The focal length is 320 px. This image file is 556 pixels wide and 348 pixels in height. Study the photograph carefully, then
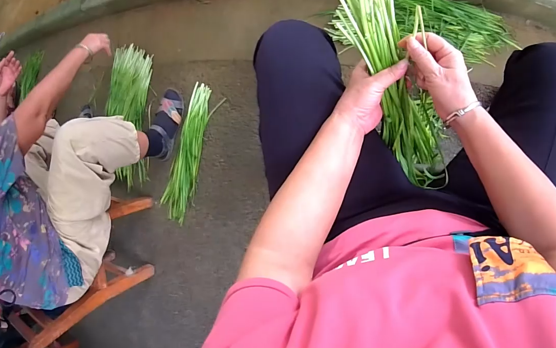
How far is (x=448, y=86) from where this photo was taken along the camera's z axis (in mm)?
299

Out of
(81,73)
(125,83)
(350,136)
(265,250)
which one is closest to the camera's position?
(265,250)

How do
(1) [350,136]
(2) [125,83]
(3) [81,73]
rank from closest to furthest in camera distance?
(1) [350,136], (2) [125,83], (3) [81,73]

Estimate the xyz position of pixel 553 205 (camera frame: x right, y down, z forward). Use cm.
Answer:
(28.8, 3.3, 23.7)

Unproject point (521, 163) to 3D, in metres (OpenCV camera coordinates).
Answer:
(0.252, -0.013, 0.257)

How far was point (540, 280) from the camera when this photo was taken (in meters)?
0.170

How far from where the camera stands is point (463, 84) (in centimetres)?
29.5

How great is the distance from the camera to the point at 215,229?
0.979 meters

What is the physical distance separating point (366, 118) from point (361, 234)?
144 millimetres

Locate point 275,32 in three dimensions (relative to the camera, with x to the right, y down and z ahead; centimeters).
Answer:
(-1.0, -21.4, 44.5)

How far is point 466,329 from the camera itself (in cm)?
17.0

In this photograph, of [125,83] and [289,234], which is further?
[125,83]

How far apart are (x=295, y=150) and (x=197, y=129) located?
1.987 ft

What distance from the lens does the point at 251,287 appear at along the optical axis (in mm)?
279

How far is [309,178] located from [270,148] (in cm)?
12.4

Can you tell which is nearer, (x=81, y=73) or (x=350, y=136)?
(x=350, y=136)

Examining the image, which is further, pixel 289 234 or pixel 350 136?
pixel 350 136

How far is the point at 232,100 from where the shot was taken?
37.67 inches

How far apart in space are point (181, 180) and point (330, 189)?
0.732m

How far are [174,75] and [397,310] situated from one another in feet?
3.430

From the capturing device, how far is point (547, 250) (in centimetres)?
23.1

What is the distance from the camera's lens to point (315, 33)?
441 mm

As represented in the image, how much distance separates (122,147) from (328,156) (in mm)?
585
